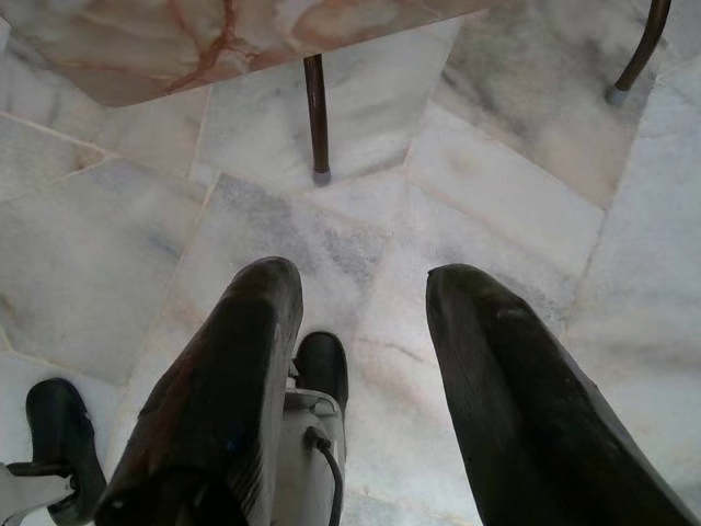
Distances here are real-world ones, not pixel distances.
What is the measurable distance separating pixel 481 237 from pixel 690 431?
41.2 cm

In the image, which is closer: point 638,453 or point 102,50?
point 638,453

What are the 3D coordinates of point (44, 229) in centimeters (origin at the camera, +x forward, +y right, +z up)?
(64.1, -44.2, 4.2)

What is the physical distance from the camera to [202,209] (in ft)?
2.134

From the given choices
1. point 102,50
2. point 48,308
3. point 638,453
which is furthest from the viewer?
point 48,308

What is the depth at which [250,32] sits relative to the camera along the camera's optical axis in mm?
358

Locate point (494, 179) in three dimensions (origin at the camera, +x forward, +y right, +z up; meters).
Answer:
(0.667, 0.221, 0.120)

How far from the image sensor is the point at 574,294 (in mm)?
654

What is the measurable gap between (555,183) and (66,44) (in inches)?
24.77

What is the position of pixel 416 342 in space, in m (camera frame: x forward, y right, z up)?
(0.638, 0.099, -0.121)

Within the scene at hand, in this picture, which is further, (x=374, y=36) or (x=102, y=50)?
(x=374, y=36)

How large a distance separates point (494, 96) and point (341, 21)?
1.264 ft

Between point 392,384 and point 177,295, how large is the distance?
333 mm

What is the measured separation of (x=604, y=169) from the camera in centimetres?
67.6

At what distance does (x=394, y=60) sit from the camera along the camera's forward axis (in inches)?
26.87

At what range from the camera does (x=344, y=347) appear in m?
0.636

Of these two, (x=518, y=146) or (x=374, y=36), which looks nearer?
(x=374, y=36)

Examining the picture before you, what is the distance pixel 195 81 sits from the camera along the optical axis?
0.396 meters

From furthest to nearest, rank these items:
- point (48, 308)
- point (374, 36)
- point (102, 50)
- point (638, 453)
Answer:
point (48, 308) → point (374, 36) → point (102, 50) → point (638, 453)

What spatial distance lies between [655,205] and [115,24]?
736 millimetres

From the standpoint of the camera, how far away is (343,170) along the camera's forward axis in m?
0.662

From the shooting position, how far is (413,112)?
675mm

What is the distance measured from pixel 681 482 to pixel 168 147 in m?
0.893
